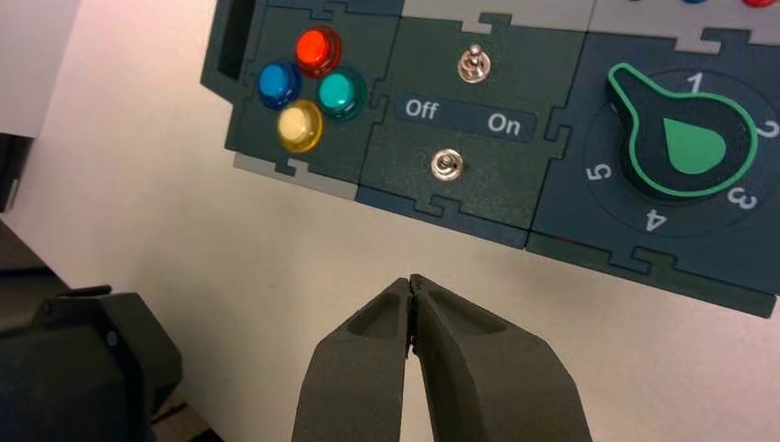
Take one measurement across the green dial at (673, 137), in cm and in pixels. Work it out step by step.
Actual span ≈ 4.2 cm
Edge pixels: (654, 194), (689, 93)
Span in the image = √((689 − 654)² + (194 − 93)²) = 107 px
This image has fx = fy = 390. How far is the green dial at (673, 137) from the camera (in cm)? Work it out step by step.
Distance = focal length × actual span ÷ span in the image = 390 × 4.2 ÷ 107 = 15.3 cm
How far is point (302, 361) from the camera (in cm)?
34.9
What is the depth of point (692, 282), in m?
0.170
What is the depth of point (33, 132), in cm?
51.3
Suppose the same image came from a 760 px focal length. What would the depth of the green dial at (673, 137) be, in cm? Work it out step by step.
Distance = focal length × actual span ÷ span in the image = 760 × 4.2 ÷ 107 = 29.8 cm
